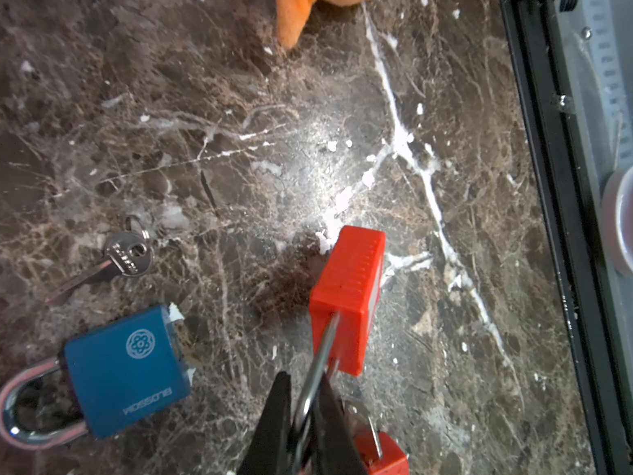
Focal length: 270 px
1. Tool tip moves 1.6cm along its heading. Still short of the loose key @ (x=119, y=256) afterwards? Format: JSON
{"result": true}
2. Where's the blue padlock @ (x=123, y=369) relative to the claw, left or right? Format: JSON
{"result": "left"}
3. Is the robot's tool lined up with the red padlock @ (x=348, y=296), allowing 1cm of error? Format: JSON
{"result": false}
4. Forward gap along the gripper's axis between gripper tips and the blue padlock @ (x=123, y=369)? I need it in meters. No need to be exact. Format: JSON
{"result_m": 0.01}
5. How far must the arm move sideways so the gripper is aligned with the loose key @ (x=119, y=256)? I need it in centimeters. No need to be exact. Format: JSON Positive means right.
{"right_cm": -7}
